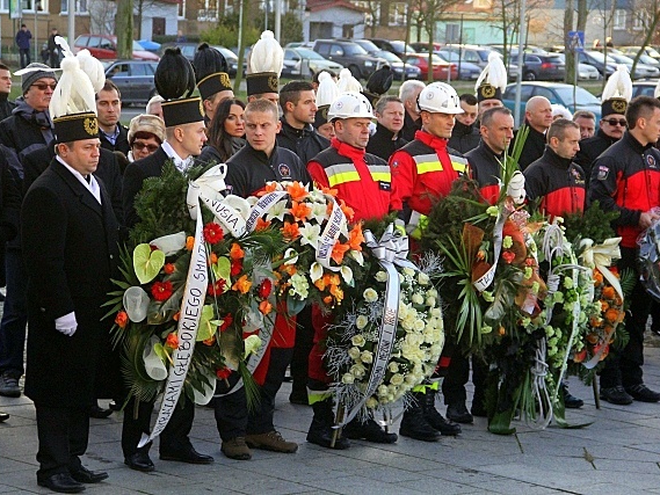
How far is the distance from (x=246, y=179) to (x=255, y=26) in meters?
54.9

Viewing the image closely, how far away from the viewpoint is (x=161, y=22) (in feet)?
253

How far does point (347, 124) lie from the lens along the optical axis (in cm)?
889

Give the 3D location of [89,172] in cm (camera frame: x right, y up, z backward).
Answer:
(-134, 42, -727)

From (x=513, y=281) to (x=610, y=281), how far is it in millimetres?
1184

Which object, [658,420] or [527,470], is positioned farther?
[658,420]

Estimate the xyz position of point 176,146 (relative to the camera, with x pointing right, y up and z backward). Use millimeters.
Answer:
(-948, 625, -8042)

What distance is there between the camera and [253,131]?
8.36m

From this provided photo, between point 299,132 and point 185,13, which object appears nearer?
point 299,132

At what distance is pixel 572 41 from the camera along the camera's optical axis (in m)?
32.8

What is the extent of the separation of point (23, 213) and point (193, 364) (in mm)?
1271

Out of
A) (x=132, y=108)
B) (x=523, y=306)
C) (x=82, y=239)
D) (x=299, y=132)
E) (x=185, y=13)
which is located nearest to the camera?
(x=82, y=239)

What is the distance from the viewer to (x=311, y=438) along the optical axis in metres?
8.36

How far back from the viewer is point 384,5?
211ft

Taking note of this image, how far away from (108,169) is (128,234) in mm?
1406

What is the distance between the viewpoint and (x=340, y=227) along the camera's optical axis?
7.80 m

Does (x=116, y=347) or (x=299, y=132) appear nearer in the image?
(x=116, y=347)

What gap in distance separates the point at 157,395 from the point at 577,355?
134 inches

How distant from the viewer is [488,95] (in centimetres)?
1334

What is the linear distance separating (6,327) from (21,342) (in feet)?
0.51

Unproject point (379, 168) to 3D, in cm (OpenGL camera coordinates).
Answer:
(35, 55, -899)

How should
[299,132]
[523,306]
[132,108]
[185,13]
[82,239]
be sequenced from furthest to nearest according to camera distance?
[185,13], [132,108], [299,132], [523,306], [82,239]

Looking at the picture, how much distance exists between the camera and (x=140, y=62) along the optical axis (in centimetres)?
4078
